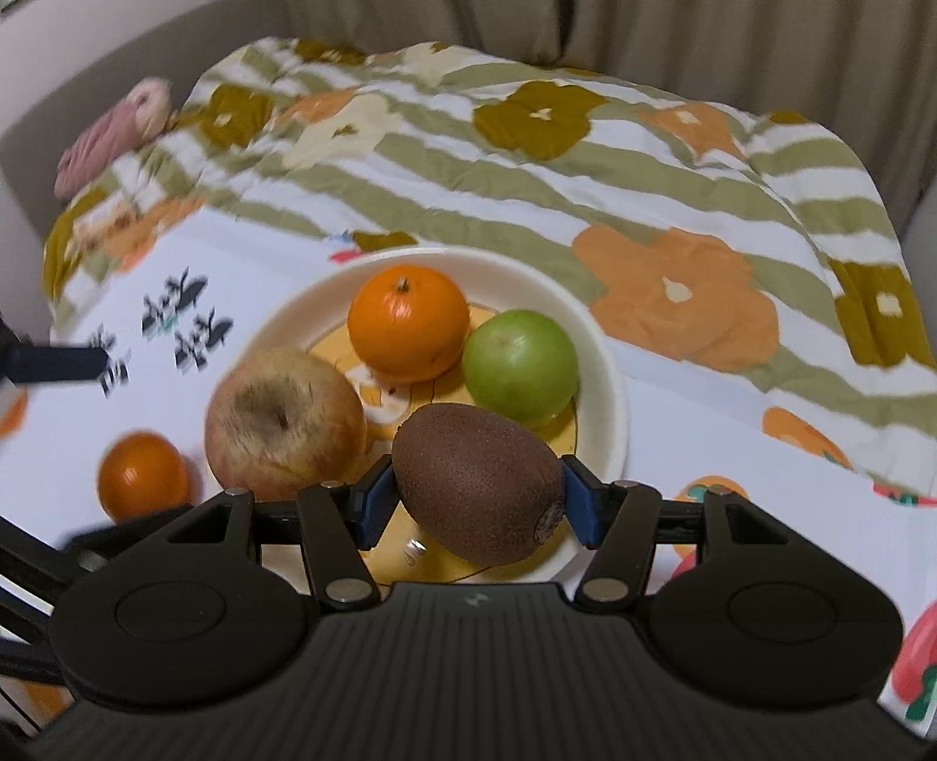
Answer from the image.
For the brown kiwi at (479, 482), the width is 2.2 inches.
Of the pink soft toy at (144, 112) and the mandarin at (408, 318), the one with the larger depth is the pink soft toy.
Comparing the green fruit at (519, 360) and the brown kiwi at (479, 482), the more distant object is the green fruit.
